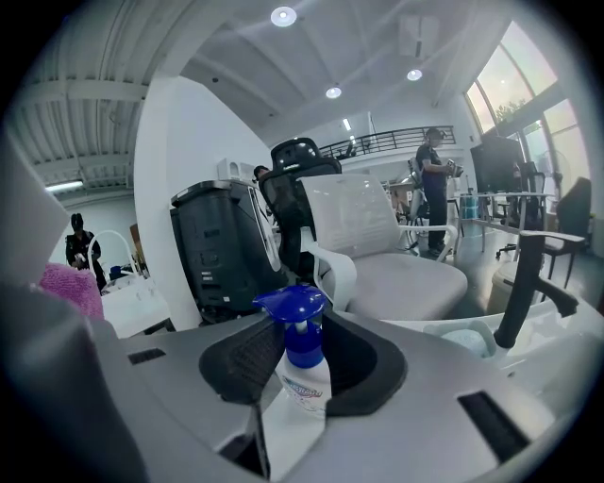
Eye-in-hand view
distance camera the spot at pixel [344, 272]
1. 11.5 in 2. 16.5 in
Answer:
1
distance the spot at pixel [370, 141] and the spot at pixel [265, 136]
1. 284.8 in 2. 164.5 in 3. 493.2 in
Answer:
2
Range to the spot at pixel [335, 241]?
1. 23.6 in 2. 36.3 in
Answer:
1
What distance is the spot at pixel [271, 205] from the camera at?
1. 22.0 in 2. 35.4 in
Answer:
2
I want to know how far the spot at pixel [344, 272] is from the spot at pixel [271, 205].
1. 29.1 in 2. 58.1 in
Answer:
1
In terms of distance from the camera, does the spot at pixel [305, 165] exceed the spot at pixel [370, 141]?
1. Yes 2. No
Answer:
2
the depth at the spot at pixel [265, 136]?
1. 199.3 in 2. 112.9 in 3. 63.9 in
Answer:
1
Q: distance between the spot at pixel [335, 241] and the spot at pixel [305, 165]?
1. 81.4 in 2. 17.6 in 3. 37.9 in 4. 8.2 in
Answer:
2
